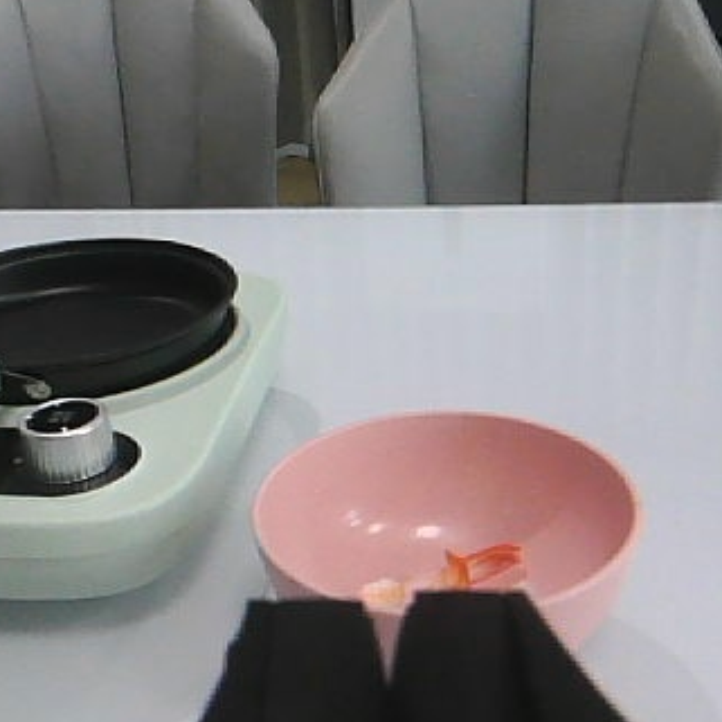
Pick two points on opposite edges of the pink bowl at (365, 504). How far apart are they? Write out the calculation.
Physical span ≈ 12.7 cm
Opposite edges: (265, 484), (630, 547)
Span in pixels = √((630 − 265)² + (547 − 484)²) = 370 px
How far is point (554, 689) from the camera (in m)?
0.096
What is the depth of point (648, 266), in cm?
75.2
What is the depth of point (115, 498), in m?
0.389
